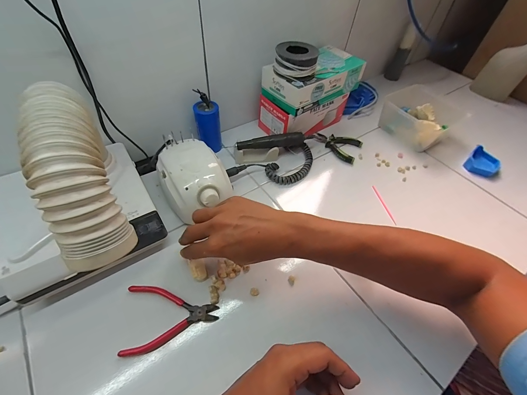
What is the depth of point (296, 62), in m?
0.467
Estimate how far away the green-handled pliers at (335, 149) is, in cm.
59.6
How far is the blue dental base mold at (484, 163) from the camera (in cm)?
59.4
